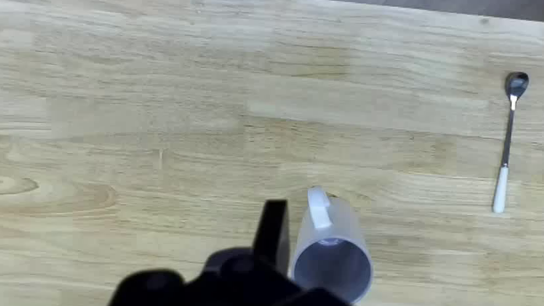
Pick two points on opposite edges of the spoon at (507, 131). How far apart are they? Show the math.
True size ≈ 17.3 cm
Edge pixels: (492, 210), (519, 72)
Size in the image = √((519 - 492)² + (210 - 72)²) = 141 px
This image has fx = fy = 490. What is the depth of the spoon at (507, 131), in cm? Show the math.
Depth = focal length × true size / size in the image = 490 × 17.3 / 141 = 60.1 cm
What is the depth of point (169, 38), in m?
0.550
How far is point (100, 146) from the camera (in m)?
0.587
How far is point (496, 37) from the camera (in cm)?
55.7
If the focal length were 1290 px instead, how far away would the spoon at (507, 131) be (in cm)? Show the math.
Depth = focal length × true size / size in the image = 1290 × 17.3 / 141 = 158.3 cm
